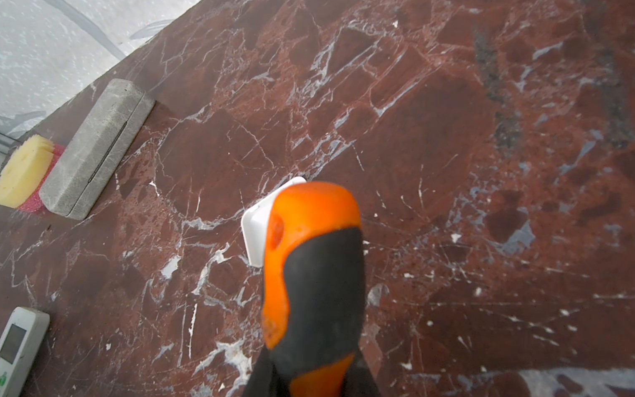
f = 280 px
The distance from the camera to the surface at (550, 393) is eleven centimetres.
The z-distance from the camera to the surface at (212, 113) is twenty-eight centimetres.
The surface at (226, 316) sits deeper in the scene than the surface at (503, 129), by three centimetres.
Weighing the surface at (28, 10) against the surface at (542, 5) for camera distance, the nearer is the surface at (542, 5).
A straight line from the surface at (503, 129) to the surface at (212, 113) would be twenty-five centimetres long.
